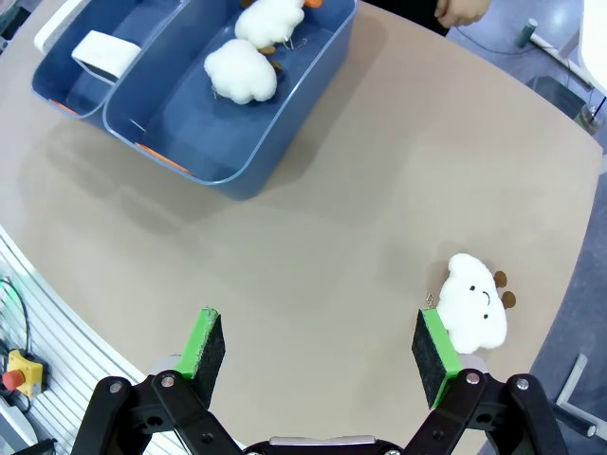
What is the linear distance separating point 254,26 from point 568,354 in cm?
155.4

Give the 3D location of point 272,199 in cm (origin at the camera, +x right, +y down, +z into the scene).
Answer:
(-3.6, -4.0, 39.2)

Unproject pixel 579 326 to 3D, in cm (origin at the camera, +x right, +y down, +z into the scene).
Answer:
(116.3, 39.0, 108.1)

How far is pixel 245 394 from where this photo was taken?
36.2 centimetres

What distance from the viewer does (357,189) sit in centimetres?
38.6

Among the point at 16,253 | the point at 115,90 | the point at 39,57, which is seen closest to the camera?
the point at 115,90

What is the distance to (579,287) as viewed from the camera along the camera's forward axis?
43.73 inches

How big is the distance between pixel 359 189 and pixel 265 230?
117mm

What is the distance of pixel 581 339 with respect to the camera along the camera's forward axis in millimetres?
1070

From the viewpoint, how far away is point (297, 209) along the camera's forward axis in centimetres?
38.8

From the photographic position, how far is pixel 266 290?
1.237ft

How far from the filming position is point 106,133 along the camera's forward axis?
16.76 inches

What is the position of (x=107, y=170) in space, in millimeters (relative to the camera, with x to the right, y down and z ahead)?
(-271, -88, 417)

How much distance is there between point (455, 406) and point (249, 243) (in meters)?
0.32

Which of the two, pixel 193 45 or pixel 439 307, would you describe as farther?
pixel 193 45

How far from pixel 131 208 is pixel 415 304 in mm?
367

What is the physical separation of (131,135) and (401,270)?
0.36 metres

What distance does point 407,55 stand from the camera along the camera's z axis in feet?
1.33

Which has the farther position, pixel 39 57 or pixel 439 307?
pixel 39 57

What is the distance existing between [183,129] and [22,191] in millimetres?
323

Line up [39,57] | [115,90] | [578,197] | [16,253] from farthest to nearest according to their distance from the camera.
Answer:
[16,253]
[39,57]
[578,197]
[115,90]

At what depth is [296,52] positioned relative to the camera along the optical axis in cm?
40.9

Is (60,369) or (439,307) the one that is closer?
(439,307)
